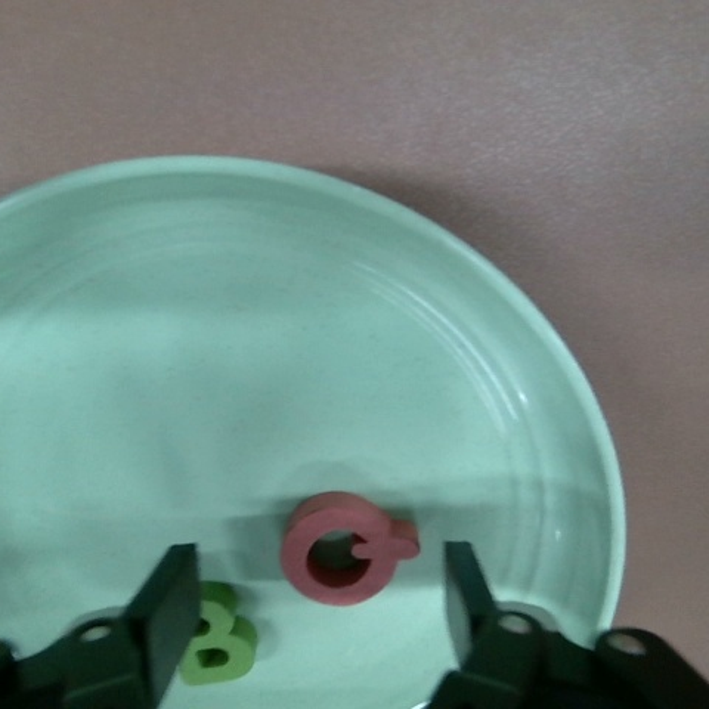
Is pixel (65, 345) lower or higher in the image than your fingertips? higher
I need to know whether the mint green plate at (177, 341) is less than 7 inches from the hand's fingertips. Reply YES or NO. YES
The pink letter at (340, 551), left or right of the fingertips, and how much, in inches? right 0.2 inches
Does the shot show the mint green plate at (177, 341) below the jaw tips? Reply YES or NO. NO
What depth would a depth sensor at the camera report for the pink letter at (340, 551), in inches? 6.4 inches
